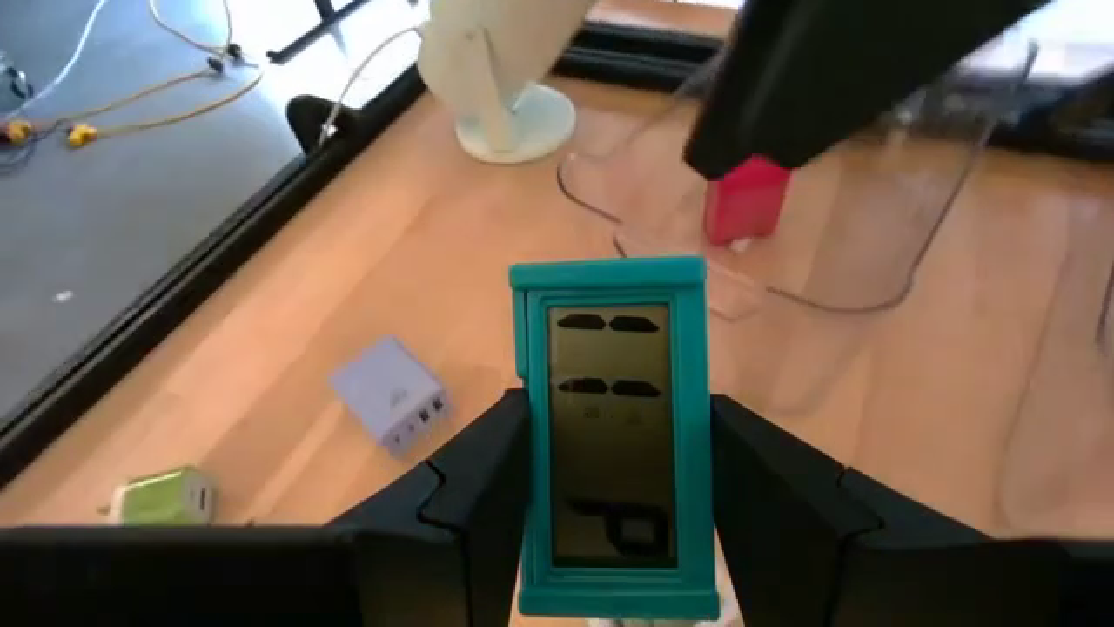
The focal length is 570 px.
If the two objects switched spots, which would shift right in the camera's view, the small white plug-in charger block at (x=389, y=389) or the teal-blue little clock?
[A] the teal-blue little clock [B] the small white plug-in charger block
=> [B] the small white plug-in charger block
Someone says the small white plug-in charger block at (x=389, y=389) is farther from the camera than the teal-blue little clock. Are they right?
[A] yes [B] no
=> [A] yes
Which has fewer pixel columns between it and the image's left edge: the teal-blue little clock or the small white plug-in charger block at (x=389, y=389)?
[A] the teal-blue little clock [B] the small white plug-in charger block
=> [B] the small white plug-in charger block
